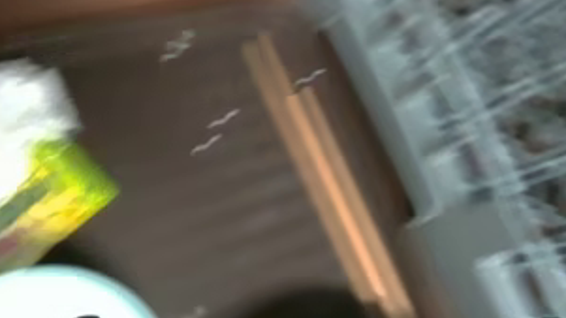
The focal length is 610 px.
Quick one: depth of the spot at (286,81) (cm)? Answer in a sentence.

Its depth is about 41.5cm.

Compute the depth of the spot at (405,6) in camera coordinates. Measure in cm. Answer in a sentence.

It's about 35.1cm away.

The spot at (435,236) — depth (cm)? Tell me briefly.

Estimated at 39.6cm.

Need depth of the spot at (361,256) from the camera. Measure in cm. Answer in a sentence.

It's 40.1cm away.

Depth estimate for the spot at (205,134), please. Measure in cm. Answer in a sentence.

That's 38.6cm.

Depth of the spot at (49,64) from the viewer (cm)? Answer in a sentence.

I'd say 36.4cm.

